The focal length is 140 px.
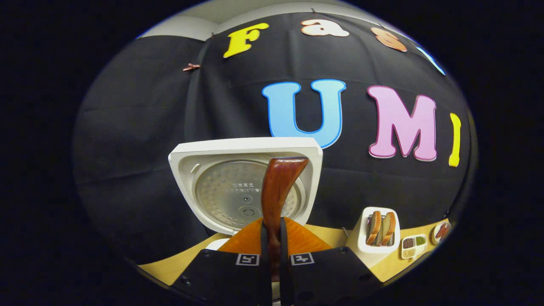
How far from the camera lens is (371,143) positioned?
40.6 centimetres

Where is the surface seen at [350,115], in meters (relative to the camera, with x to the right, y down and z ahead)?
(0.286, -0.168, 0.420)

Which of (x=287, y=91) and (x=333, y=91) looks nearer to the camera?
(x=333, y=91)

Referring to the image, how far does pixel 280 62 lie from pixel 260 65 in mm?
105

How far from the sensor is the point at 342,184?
48.1 cm

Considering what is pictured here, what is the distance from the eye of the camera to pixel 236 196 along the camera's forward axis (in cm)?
21.4

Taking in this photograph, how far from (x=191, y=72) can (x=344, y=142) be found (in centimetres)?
107.0

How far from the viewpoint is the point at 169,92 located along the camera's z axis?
0.609m

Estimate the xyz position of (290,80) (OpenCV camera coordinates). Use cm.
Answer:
(7.8, -38.1, 51.5)

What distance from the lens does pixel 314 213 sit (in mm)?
549

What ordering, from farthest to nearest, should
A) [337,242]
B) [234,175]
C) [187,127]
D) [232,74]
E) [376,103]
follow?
[187,127], [232,74], [337,242], [376,103], [234,175]

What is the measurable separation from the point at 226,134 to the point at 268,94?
0.302 meters

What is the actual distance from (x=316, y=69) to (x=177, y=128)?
35.46 inches

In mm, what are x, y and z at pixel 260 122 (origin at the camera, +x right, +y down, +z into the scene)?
(-55, -172, 589)

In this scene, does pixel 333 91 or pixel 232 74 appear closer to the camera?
pixel 333 91

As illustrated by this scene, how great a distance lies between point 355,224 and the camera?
0.501 metres

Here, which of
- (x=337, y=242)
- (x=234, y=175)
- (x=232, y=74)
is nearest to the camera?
(x=234, y=175)

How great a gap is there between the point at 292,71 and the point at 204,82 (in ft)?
1.727

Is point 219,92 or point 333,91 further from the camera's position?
point 219,92

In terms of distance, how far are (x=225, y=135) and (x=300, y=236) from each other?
646 mm

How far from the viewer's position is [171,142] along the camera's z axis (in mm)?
706

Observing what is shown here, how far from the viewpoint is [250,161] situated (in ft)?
0.597

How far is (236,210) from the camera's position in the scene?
22.8 cm
